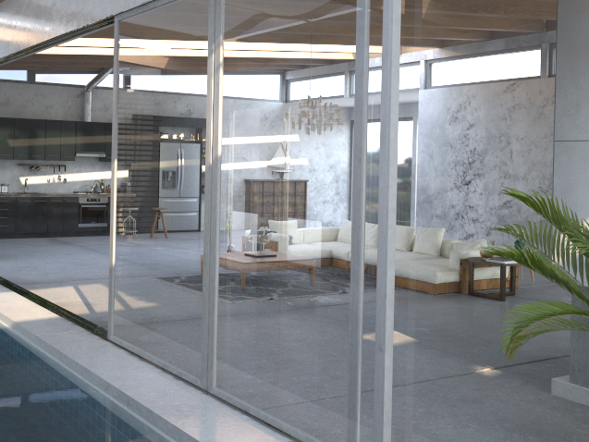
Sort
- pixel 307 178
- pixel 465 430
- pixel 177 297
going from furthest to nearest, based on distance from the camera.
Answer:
pixel 177 297 > pixel 307 178 > pixel 465 430

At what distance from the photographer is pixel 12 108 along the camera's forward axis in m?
16.1

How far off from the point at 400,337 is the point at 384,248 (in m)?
0.44

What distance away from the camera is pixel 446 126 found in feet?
12.0

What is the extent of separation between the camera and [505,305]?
3.40 m

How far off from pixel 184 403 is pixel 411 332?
1.94 metres

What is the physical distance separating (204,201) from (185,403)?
1301 millimetres

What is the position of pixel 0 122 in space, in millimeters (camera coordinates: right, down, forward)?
(-5586, -1879, 15679)

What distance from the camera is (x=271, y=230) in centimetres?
479

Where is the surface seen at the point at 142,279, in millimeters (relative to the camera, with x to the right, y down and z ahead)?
(-1168, 449, 6406)

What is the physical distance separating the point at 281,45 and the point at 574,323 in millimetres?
2378

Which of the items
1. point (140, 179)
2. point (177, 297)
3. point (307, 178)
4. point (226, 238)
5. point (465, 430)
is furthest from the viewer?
point (140, 179)

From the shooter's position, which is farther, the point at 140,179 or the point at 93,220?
the point at 93,220

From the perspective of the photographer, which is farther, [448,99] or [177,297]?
[177,297]

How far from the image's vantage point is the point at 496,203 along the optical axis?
3421mm

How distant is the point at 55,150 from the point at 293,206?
41.6 ft

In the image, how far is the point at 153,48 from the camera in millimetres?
6202

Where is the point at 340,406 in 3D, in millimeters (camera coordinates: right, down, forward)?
(238, 943, 4245)

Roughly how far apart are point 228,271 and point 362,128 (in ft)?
5.28

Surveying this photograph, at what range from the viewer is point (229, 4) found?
204 inches

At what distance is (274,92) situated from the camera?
4.74 m

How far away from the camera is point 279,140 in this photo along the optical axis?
4695 millimetres

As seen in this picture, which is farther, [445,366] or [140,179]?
[140,179]
